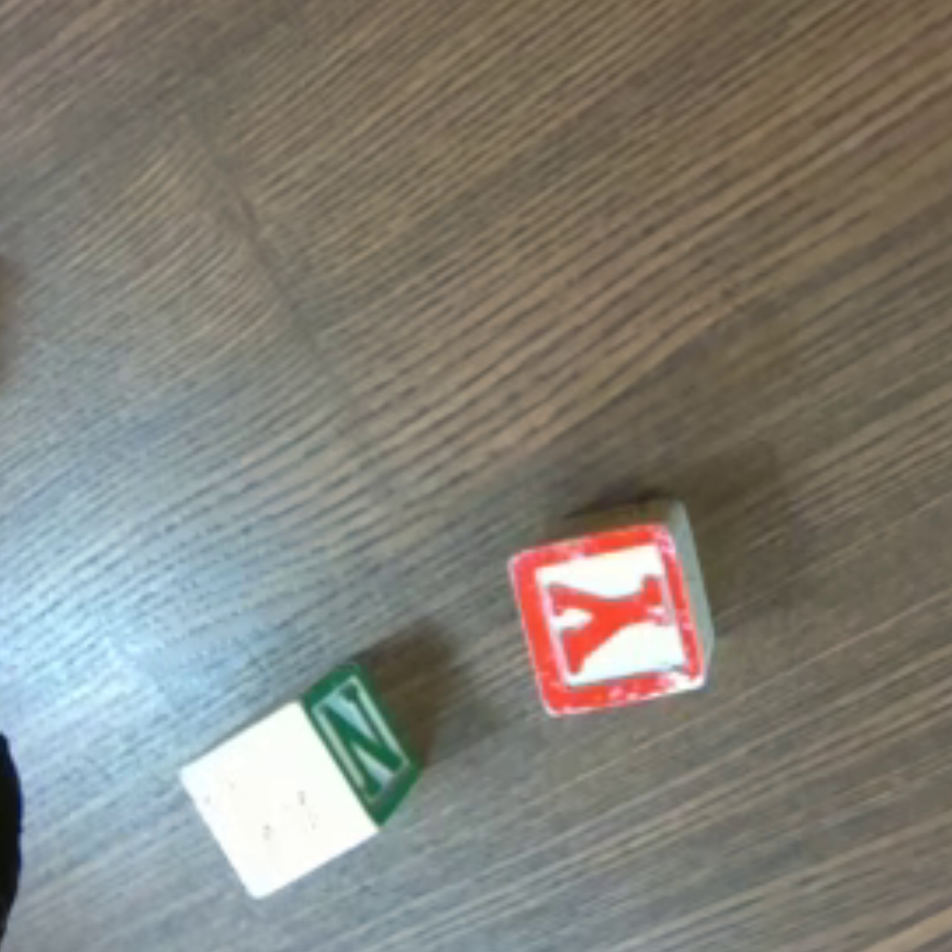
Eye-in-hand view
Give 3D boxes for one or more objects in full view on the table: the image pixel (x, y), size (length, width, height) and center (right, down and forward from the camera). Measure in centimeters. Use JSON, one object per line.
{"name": "white toy block", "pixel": [316, 778], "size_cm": [3.5, 2.9, 3.0], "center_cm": [-3.1, 5.8, 23.6]}

